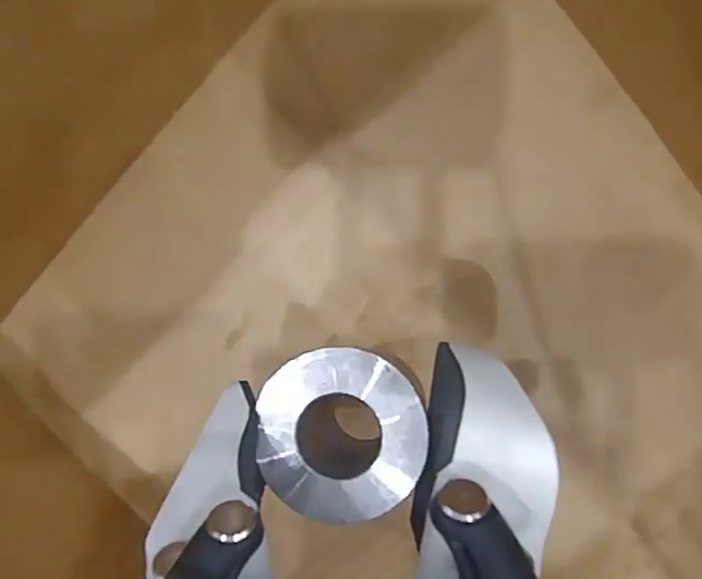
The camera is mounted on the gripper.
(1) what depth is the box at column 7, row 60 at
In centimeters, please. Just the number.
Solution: 10.8
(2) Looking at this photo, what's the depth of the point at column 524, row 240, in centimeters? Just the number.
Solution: 16.8
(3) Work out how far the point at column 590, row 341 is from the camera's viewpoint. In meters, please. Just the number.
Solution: 0.170
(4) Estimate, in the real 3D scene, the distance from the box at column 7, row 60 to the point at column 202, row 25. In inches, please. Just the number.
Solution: 2.1
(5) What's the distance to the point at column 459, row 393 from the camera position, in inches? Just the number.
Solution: 4.1
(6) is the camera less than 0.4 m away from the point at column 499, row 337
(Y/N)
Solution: Y
